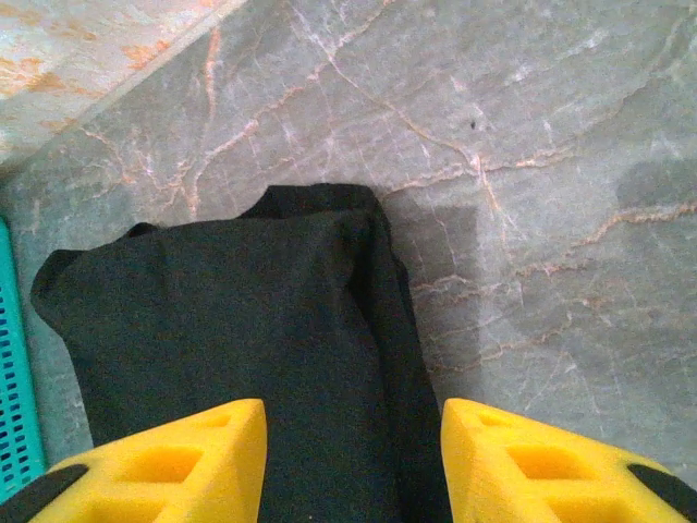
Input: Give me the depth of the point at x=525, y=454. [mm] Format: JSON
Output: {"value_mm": 71}
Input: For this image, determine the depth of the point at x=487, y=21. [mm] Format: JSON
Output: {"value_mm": 141}
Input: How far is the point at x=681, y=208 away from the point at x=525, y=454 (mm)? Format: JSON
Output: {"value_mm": 91}
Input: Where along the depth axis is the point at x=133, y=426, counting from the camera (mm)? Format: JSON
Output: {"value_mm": 256}
